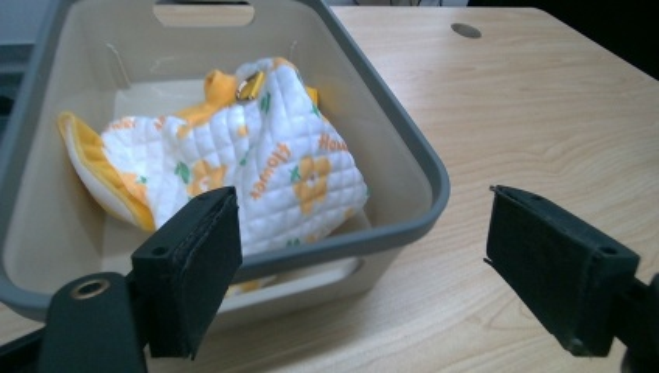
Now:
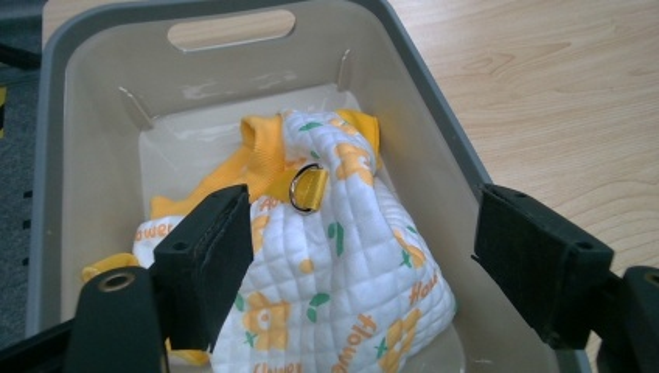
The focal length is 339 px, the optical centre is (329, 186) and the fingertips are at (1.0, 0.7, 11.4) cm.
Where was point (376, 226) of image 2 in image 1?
[295, 86]
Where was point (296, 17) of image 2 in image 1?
[255, 10]
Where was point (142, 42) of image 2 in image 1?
[131, 10]
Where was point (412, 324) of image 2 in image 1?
[323, 171]
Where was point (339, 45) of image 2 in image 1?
[289, 37]
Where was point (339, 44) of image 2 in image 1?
[289, 36]
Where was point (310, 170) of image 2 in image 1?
[252, 77]
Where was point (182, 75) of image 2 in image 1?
[161, 46]
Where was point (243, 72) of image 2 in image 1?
[211, 50]
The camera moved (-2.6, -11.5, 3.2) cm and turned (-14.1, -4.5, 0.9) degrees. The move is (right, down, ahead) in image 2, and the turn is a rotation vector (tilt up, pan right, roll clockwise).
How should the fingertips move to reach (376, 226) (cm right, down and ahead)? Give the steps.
In image 1: (295, 86)
Lens distortion: small
With the camera's turn undone = (295, 86) rotated by (14.1, 4.5, -0.9) degrees = (317, -13)
Parallax in y = -13 - 226 = -239 px
Pixels from centre = -13 - 186 = -199 px
Depth = (focal length * move down - pixels from centre * move ahead) / parallax = (339 * (-11.5) - (-199) * 3.2) / (-239) = (-3898.5 - (-636.8)) / (-239) = -3261.7 / (-239) = 13.6 cm
Right of the camera = (x - centre x) * depth / focal length = (376 - 329) * 13.6 / 339 = 1.9 cm
Down from the camera = (y - centre y) * depth / focal length = (226 - 186) * 13.6 / 339 = 1.6 cm
From the fingertips = (right, down, depth) - fingertips = (1.9, 1.6, 13.6) - (1.0, 0.7, 11.4) = (0.9, 0.9, 2.2) cm
Would closing now pinch that exact spot? no
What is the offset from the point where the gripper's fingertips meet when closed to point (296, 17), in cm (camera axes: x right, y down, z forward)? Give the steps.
In image 1: (255, 10)
Lens distortion: small
With the camera's turn undone = (255, 10) rotated by (14.1, 4.5, -0.9) degrees = (268, -109)
Parallax in y = -109 - 17 = -126 px
Pixels from centre = -109 - 186 = -295 px
Depth = (focal length * move down - pixels from centre * move ahead) / parallax = (339 * (-11.5) - (-295) * 3.2) / (-126) = (-3898.5 - (-944)) / (-126) = -2954.5 / (-126) = 23.4 cm
Right of the camera = (x - centre x) * depth / focal length = (296 - 329) * 23.4 / 339 = -2.3 cm
Down from the camera = (y - centre y) * depth / focal length = (17 - 186) * 23.4 / 339 = -11.7 cm
From the fingertips = (right, down, depth) - fingertips = (-2.3, -11.7, 23.4) - (1.0, 0.7, 11.4) = (-3.3, -12.4, 12.0) cm
Would closing now pinch that exact spot? no
